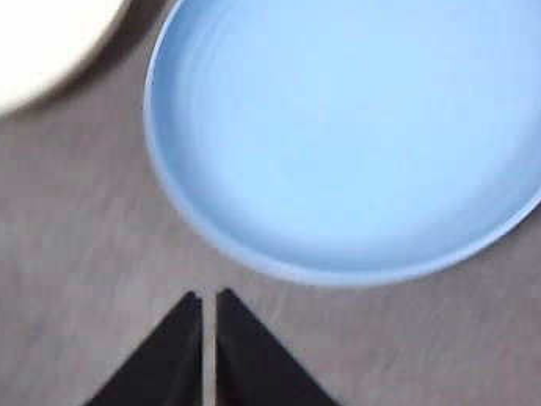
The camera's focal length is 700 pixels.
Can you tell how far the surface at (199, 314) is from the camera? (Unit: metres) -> About 0.112 m
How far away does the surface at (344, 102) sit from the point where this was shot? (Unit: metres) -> About 0.343 m
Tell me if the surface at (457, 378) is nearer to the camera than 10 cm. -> No
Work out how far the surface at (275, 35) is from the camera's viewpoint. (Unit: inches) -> About 14.2 in
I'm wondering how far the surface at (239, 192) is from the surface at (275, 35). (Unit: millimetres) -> About 86 mm
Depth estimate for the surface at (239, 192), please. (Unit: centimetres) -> About 33.9 cm
